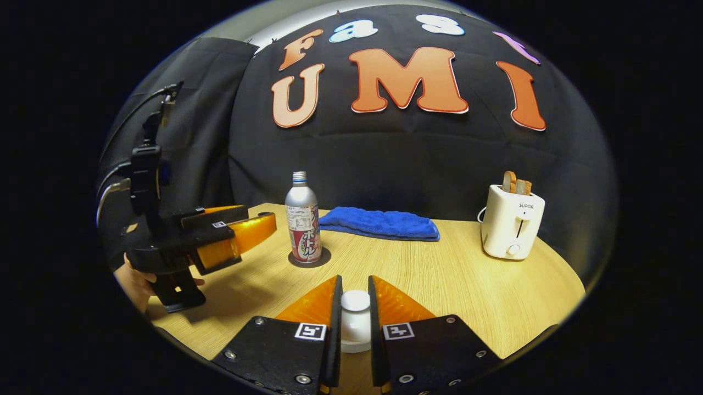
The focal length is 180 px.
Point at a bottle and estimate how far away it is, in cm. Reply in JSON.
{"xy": [302, 220], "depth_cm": 29.6}
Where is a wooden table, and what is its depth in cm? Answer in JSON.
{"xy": [467, 285], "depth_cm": 22.9}
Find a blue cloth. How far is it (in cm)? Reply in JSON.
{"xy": [379, 224], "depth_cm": 48.3}
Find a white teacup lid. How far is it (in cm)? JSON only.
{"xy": [355, 303], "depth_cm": 11.1}
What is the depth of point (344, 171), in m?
0.619
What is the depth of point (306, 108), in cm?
59.3
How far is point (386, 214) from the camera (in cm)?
56.8
